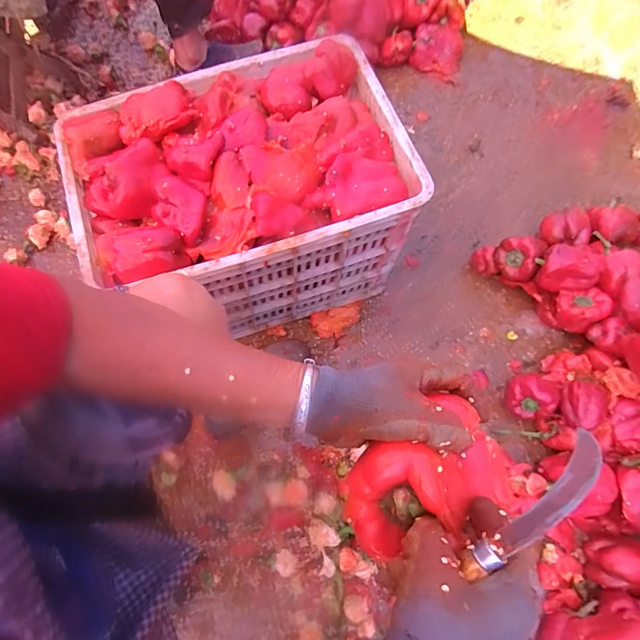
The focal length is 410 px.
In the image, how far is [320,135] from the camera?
26.48 inches

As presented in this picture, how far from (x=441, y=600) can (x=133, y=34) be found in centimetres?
151.3

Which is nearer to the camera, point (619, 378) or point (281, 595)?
point (281, 595)

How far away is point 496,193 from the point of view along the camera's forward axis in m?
1.02

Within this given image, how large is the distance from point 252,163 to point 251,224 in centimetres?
10.2

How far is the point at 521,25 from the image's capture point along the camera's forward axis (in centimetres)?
127.2

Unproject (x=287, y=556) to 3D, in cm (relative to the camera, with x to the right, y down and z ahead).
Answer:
(-5.7, 41.0, 65.6)

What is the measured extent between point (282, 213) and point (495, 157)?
689 millimetres

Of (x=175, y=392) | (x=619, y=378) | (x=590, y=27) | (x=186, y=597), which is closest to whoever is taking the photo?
(x=175, y=392)

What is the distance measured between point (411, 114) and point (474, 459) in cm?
97.9

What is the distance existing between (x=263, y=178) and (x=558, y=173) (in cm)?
75.8

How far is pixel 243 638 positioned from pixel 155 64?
4.551 feet

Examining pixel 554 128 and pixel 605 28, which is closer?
pixel 554 128

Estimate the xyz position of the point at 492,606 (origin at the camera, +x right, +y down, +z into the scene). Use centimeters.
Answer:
(9.4, 15.9, 22.1)

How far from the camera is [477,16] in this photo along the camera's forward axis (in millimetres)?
1270

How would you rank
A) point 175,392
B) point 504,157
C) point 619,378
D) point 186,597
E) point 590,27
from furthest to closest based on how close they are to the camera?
1. point 590,27
2. point 504,157
3. point 619,378
4. point 186,597
5. point 175,392

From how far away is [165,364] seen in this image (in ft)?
0.88

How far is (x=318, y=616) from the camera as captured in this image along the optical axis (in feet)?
2.11

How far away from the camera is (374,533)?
0.999 ft

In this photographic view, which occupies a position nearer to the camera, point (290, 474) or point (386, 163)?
point (386, 163)

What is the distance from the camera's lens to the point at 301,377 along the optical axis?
29.5 centimetres

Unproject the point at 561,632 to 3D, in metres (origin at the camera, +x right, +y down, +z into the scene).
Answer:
(0.365, 0.482, 0.621)

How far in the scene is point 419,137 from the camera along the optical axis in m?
1.07
